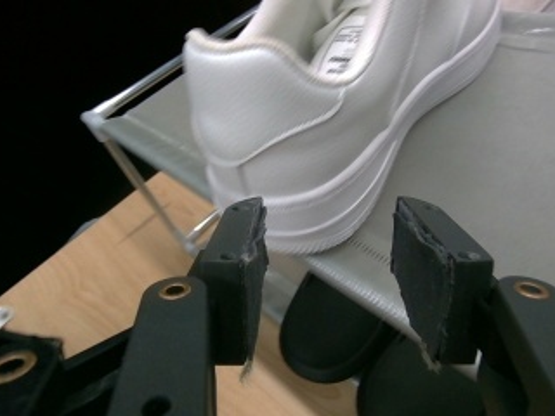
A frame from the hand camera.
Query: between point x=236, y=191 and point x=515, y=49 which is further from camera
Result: point x=515, y=49
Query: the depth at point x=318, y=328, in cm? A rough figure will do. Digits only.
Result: 33
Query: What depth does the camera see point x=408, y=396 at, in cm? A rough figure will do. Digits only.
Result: 27
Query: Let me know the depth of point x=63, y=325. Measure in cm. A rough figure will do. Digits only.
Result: 45
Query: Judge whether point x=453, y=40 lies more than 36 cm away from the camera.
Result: No.
